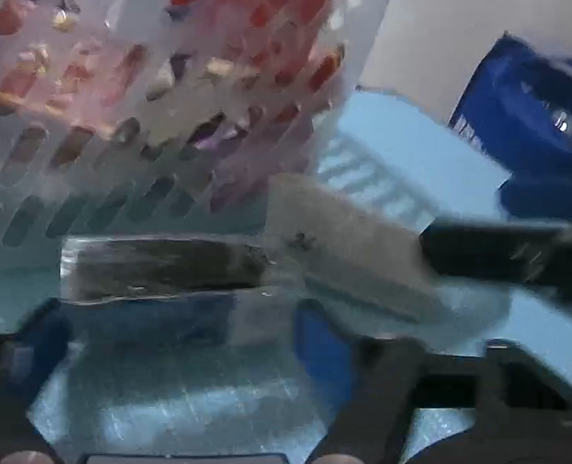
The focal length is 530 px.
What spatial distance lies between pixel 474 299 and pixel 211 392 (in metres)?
0.133

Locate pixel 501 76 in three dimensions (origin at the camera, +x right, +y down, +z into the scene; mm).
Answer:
(297, -197, 644)

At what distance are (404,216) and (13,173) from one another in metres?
0.200

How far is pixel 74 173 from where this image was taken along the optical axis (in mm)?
168

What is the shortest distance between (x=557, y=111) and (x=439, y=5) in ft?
0.993

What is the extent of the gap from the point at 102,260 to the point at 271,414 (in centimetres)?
7.3

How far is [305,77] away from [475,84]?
56.0 centimetres

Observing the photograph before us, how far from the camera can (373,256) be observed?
21.4 centimetres

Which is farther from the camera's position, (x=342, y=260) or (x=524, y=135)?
(x=524, y=135)

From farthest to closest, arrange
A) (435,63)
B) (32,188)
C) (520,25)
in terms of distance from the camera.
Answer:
(435,63), (520,25), (32,188)

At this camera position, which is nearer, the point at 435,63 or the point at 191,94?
the point at 191,94

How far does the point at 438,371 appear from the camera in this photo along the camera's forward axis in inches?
3.75

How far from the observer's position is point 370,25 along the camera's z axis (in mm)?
202

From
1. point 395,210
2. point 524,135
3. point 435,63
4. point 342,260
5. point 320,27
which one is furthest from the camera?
point 435,63

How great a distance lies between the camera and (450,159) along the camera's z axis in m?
0.361

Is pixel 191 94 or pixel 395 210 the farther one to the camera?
pixel 395 210

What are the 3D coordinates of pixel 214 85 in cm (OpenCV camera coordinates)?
(-2.4, -5.1, 17.6)

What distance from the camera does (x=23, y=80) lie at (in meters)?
0.133

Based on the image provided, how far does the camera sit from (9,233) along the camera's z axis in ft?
0.553

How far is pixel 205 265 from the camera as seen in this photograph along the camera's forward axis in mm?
152

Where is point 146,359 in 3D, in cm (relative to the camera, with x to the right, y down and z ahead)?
(-4.5, 4.3, 16.8)

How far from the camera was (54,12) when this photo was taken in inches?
4.87

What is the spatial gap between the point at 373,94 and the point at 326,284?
248 mm
